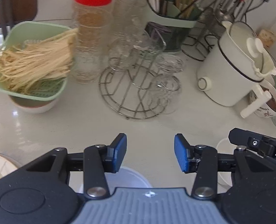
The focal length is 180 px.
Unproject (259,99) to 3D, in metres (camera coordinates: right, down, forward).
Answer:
(0.326, -0.028, 0.416)

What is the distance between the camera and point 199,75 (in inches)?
20.34

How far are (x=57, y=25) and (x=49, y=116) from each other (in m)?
0.174

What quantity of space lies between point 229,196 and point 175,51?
0.550 m

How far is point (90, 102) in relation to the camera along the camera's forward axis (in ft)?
1.268

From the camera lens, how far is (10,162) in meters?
0.227

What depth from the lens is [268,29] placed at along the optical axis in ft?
2.422

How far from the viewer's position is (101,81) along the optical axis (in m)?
0.422

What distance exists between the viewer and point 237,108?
1.720 ft

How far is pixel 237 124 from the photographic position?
487 mm

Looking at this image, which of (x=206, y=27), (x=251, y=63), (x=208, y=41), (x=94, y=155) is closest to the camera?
(x=94, y=155)

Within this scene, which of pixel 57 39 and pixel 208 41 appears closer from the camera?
pixel 57 39

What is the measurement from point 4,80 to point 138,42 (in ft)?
0.870

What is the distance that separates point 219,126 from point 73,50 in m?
0.401

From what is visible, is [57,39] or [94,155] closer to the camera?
[94,155]

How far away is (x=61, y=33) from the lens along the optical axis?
0.274 metres

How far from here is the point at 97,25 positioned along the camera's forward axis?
1.145 feet

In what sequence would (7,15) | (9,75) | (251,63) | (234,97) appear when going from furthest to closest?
(234,97)
(251,63)
(7,15)
(9,75)

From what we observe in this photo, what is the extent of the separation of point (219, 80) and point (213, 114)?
0.307ft

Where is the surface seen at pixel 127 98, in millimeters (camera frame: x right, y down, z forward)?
(-23, -30, 420)

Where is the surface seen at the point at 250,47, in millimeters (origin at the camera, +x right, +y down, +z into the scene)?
(292, -164, 391)

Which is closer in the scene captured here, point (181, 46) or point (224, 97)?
point (224, 97)

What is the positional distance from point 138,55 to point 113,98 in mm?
109
